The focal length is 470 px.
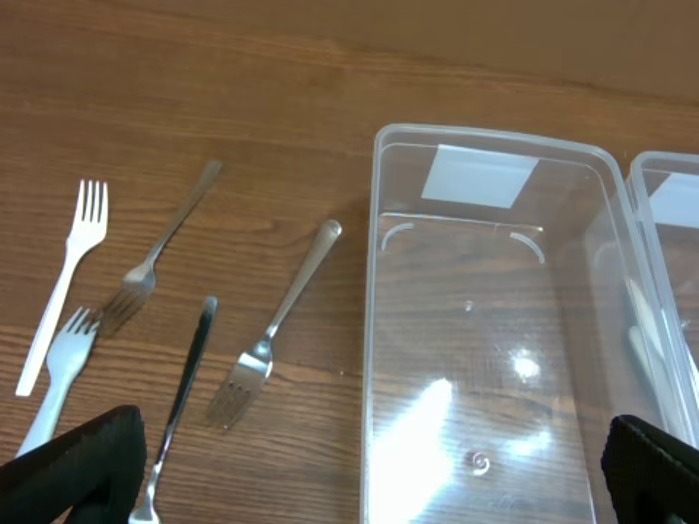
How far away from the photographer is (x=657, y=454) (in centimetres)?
7.5

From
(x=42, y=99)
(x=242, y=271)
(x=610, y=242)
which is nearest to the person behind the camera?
(x=610, y=242)

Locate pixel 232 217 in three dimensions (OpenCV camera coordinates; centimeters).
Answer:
(-10.0, -3.8, 41.2)

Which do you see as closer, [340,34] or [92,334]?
[92,334]

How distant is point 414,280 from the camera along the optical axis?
39.5 centimetres

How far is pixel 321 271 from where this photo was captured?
0.393 m

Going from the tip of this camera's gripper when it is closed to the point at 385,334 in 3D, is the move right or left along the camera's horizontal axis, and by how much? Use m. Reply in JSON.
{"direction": "right", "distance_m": 0.024}

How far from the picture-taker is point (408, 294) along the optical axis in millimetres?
389

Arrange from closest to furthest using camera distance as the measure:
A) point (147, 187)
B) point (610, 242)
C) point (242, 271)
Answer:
1. point (610, 242)
2. point (242, 271)
3. point (147, 187)

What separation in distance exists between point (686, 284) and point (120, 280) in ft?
1.603

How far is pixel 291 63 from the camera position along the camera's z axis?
516 millimetres

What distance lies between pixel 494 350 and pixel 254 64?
14.98 inches

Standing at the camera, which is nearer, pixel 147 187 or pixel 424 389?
pixel 424 389

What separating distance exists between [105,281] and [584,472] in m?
0.385

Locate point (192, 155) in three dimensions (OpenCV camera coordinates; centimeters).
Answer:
(-14.3, -9.9, 44.4)

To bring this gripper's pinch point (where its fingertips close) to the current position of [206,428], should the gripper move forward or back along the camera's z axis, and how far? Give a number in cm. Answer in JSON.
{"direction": "forward", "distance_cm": 23.2}

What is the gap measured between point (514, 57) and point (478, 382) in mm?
376

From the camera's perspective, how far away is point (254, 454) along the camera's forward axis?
32.1 cm

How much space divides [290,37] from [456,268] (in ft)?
1.090

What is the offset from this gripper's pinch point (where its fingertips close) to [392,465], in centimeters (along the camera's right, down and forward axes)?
(2.5, 10.6, 22.8)

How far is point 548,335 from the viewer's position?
37.9cm

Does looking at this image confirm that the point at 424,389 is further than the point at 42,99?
No

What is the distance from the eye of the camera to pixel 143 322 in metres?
0.361

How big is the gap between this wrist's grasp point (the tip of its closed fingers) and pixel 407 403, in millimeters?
262

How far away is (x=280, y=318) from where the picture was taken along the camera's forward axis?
0.369 meters

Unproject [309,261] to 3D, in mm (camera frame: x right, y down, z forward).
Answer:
(-33, -1, 396)

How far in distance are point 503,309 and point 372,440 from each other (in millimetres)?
153
